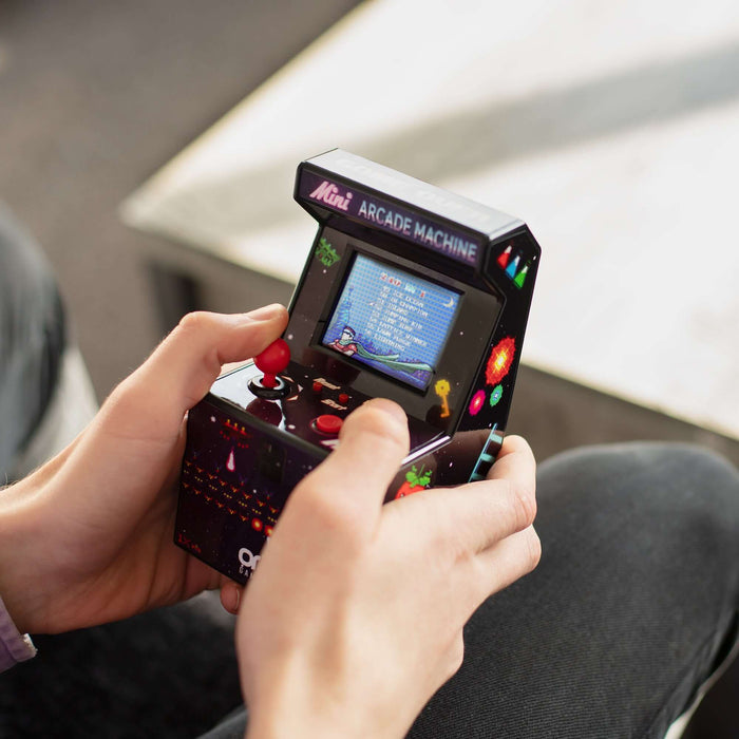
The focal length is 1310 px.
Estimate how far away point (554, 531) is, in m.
0.544
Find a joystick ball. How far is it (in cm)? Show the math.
Position in the image: (272, 361)
Edges: (263, 384), (282, 339)
Size in the image = sqrt((282 - 263)^2 + (384 - 339)^2) = 49 px
Actual size ≈ 1.8 cm
Depth = focal length * actual size / size in the image = 1310 * 1.8 / 49 = 48.1 cm
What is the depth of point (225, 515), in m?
0.479
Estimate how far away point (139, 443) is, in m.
0.458
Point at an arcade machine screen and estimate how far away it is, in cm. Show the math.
Position in the image: (392, 321)
Edges: (340, 292), (442, 348)
Size in the image = sqrt((442 - 340)^2 + (348 - 292)^2) = 116 px
Actual size ≈ 4.3 cm
Depth = focal length * actual size / size in the image = 1310 * 4.3 / 116 = 48.6 cm
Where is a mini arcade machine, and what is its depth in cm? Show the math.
Position in the image: (365, 342)
Edges: (194, 551), (492, 209)
Size in the image = sqrt((492 - 194)^2 + (551 - 209)^2) = 454 px
Actual size ≈ 16.3 cm
Depth = focal length * actual size / size in the image = 1310 * 16.3 / 454 = 47.0 cm
